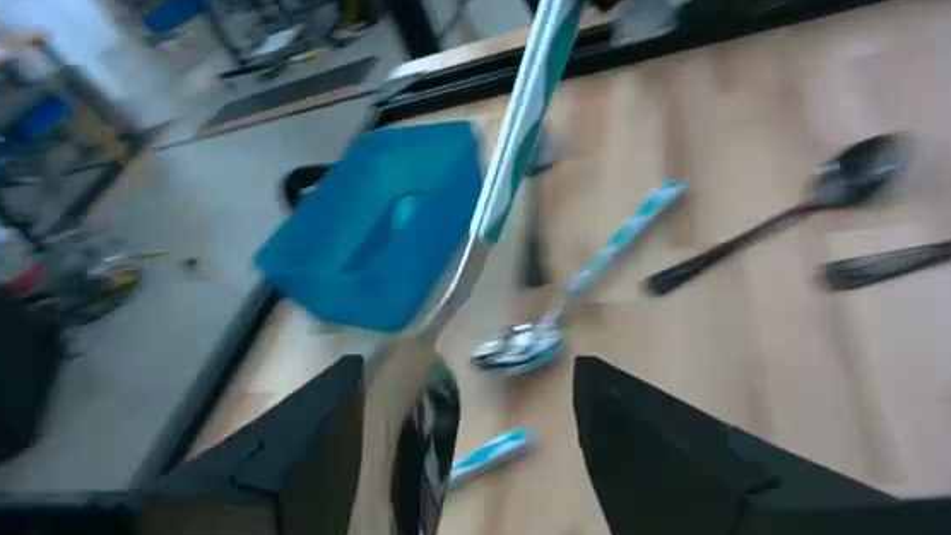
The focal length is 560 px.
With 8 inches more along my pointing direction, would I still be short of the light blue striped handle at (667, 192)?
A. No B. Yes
B. Yes
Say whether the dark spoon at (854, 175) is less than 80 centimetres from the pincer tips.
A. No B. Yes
B. Yes
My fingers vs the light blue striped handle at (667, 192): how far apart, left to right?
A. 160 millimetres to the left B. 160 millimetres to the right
B. 160 millimetres to the right
